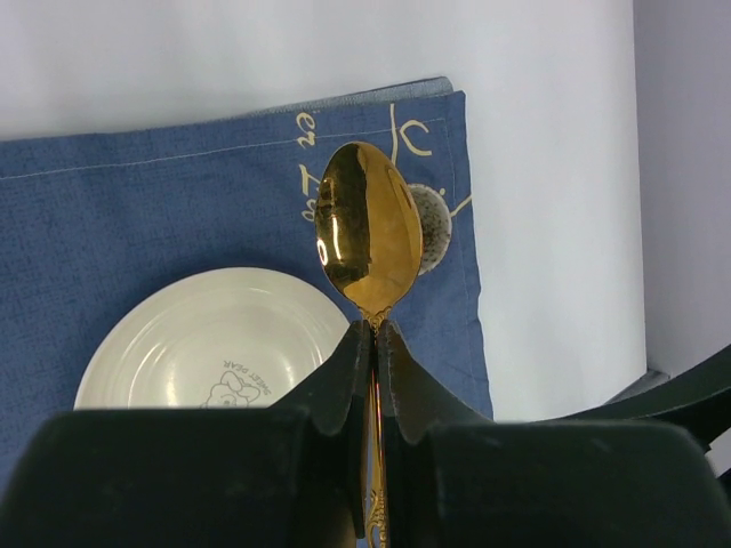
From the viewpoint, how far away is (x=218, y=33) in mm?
293

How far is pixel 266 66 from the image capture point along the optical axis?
1.024 ft

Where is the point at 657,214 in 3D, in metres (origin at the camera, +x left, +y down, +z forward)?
(-0.376, -0.080, 0.580)

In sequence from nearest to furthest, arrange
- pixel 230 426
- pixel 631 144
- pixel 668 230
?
pixel 230 426 → pixel 631 144 → pixel 668 230

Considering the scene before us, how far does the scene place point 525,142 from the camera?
446mm

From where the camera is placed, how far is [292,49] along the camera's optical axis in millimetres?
319

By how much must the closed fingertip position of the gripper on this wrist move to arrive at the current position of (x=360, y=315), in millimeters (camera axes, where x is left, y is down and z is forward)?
(10, 16, 230)

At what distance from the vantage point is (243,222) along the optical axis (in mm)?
317

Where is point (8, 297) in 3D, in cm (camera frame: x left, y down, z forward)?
(21.2, 1.3, 25.8)

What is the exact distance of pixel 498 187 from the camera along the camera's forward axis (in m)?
0.437

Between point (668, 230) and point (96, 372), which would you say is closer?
point (96, 372)

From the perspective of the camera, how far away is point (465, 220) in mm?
418

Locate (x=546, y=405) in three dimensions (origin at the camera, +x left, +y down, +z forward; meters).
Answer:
(-0.209, 0.156, 0.529)

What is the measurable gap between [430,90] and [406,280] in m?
0.293

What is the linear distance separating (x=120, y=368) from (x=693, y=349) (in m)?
0.691

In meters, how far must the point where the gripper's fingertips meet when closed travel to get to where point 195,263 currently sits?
0.201

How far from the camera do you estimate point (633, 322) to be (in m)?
0.595

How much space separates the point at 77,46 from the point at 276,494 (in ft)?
1.042

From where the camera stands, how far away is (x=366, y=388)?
91 mm

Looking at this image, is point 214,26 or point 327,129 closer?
point 214,26

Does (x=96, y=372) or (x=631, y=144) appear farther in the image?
(x=631, y=144)

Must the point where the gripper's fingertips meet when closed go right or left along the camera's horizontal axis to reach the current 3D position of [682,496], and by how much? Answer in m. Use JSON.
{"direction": "right", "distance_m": 0.020}

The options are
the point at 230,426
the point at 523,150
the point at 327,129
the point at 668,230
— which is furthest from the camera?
the point at 668,230

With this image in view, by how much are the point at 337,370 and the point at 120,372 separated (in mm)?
241

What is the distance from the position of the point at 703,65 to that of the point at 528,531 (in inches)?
25.23

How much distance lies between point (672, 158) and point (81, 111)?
2.026 feet

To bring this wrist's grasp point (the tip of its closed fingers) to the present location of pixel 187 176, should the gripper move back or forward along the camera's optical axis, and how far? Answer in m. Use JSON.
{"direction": "forward", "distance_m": 0.142}
